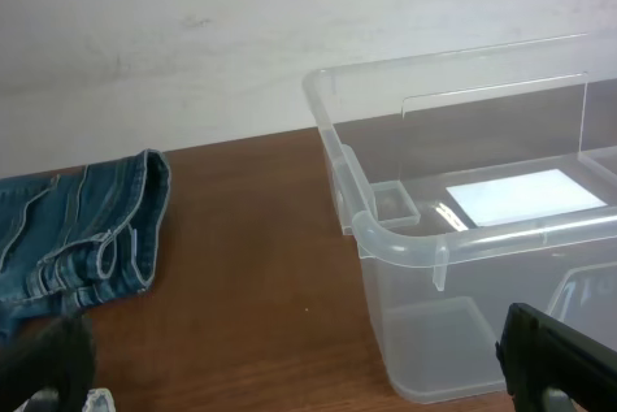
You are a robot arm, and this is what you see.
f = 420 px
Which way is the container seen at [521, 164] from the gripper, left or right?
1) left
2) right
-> 2)
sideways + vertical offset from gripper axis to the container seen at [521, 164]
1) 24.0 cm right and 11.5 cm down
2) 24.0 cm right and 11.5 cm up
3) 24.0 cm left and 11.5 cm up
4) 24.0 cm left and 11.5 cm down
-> 1)
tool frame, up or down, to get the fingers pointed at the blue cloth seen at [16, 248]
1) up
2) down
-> 2)
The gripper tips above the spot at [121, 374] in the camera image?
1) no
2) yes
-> 2)
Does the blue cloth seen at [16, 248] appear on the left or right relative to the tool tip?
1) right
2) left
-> 2)
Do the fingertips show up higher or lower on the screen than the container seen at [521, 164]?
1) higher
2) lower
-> 2)
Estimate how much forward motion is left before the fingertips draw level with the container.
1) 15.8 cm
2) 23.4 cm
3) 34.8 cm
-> 3)
